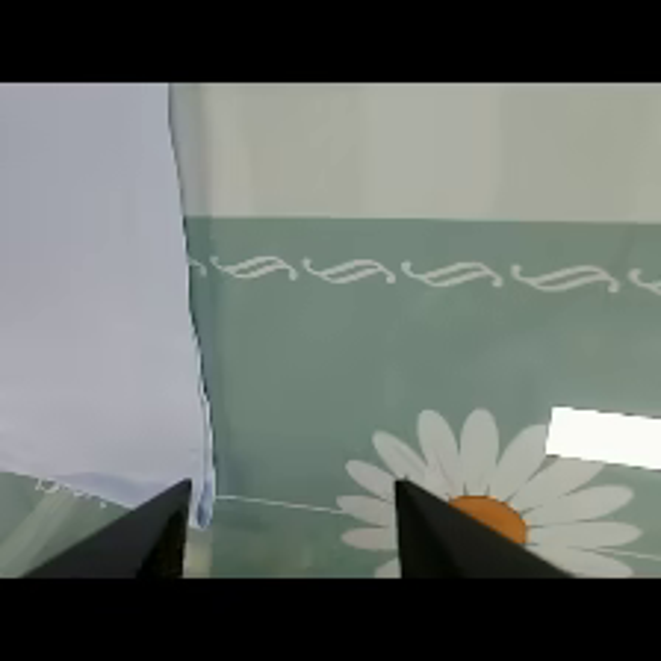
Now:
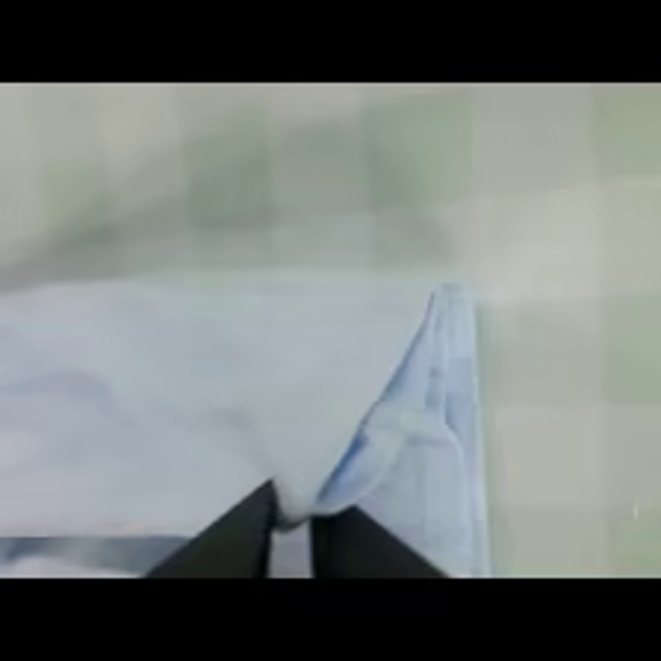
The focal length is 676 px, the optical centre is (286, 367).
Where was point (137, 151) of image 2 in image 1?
out of view
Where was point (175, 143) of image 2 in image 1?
out of view
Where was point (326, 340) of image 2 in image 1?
out of view
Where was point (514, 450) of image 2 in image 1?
out of view
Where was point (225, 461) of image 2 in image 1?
out of view
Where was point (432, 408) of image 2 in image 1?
out of view
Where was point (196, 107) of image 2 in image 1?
out of view
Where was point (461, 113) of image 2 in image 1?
out of view
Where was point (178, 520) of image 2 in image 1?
out of view
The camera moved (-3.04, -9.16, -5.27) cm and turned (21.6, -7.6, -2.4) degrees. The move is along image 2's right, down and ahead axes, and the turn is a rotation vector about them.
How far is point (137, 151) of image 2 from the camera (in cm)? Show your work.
Same point in image 1: out of view, so can't triangulate
Estimated depth ≈ 30.4 cm
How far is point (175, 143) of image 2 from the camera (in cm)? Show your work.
Same point in image 1: out of view, so can't triangulate
Estimated depth ≈ 29.7 cm
